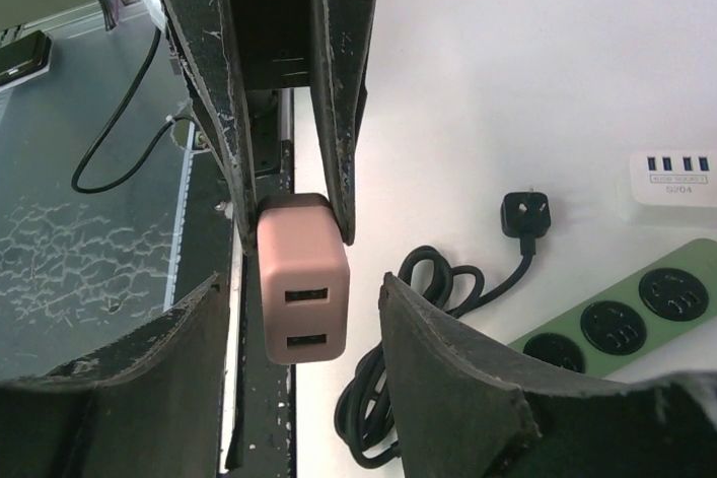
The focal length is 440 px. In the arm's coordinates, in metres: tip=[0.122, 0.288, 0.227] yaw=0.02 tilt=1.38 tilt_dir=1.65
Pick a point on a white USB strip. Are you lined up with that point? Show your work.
White USB strip: at (682, 185)
Going straight down, the gripper lands at: (304, 284)
Offset right in the image ≈ 0.221 m
Offset up in the image ≈ 0.121 m
Image right, in the arm's axes = (cos(yaw), sin(yaw)) = (cos(0.02), sin(0.02)) = (1.000, 0.020)
Image up, in the arm's axes = (-sin(yaw), cos(yaw)) = (-0.020, 1.000)
Move = offset right · image right + offset up · image up = 0.221 · (1.000, 0.020) + 0.121 · (-0.020, 1.000) = (0.219, 0.125) m
Target = tip + move = (0.122, 0.288) + (0.219, 0.125) = (0.341, 0.413) m
Distance to move = √(0.219² + 0.125²) = 0.252 m
Lined up (within 0.02 m)? 0.252 ≥ 0.02, so no
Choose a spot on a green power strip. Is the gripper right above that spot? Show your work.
Green power strip: at (647, 306)
Going straight down, the gripper lands at: (304, 284)
Offset right in the image ≈ 0.173 m
Offset up in the image ≈ 0.035 m (measured parallel to the ground, though from here the point appears below the landing spot)
Image right, in the arm's axes = (cos(yaw), sin(yaw)) = (cos(0.02), sin(0.02)) = (1.000, 0.020)
Image up, in the arm's axes = (-sin(yaw), cos(yaw)) = (-0.020, 1.000)
Move = offset right · image right + offset up · image up = 0.173 · (1.000, 0.020) + 0.035 · (-0.020, 1.000) = (0.172, 0.038) m
Target = tip + move = (0.122, 0.288) + (0.172, 0.038) = (0.294, 0.326) m
Distance to move = √(0.172² + 0.038²) = 0.176 m
Lined up (within 0.02 m)? 0.176 ≥ 0.02, so no
